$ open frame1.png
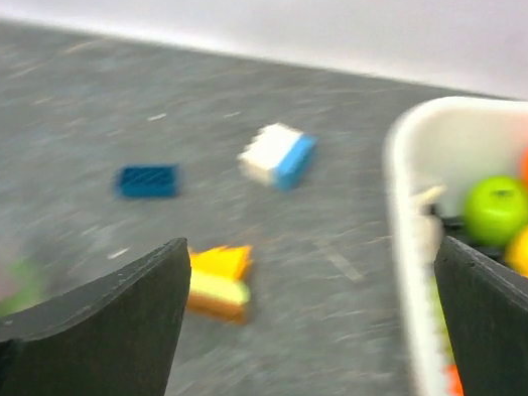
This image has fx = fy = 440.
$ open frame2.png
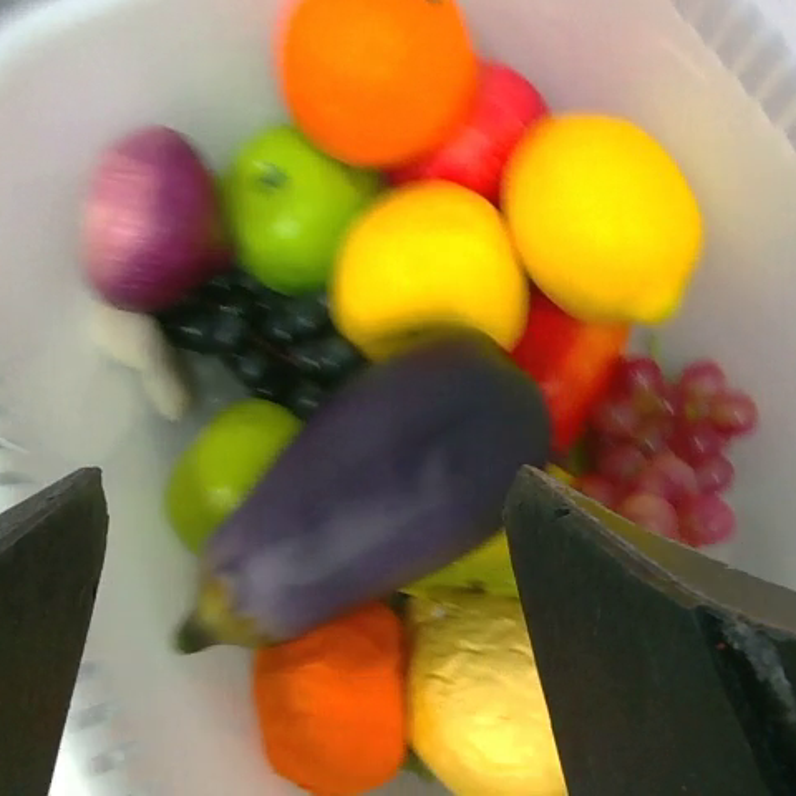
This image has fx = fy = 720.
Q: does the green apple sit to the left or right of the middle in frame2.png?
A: Left.
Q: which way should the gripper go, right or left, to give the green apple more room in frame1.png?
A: Left.
